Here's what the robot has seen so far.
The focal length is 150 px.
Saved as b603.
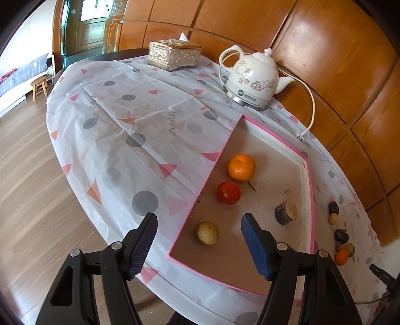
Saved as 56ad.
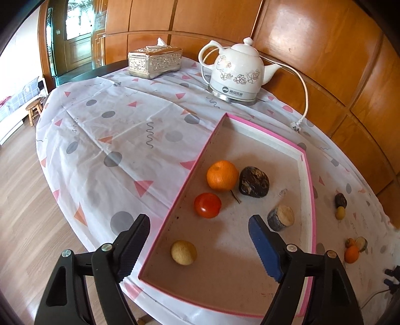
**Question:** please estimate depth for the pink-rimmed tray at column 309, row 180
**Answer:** 216 mm.

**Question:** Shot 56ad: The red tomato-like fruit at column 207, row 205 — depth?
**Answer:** 163 mm.

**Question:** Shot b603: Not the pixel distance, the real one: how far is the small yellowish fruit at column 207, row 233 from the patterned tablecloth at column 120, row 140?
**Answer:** 176 mm.

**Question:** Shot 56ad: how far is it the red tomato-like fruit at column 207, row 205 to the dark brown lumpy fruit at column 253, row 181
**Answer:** 73 mm.

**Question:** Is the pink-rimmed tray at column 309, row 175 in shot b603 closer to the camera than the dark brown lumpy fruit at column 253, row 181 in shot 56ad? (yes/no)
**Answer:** No.

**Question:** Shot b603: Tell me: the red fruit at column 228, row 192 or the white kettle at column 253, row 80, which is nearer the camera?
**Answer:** The red fruit.

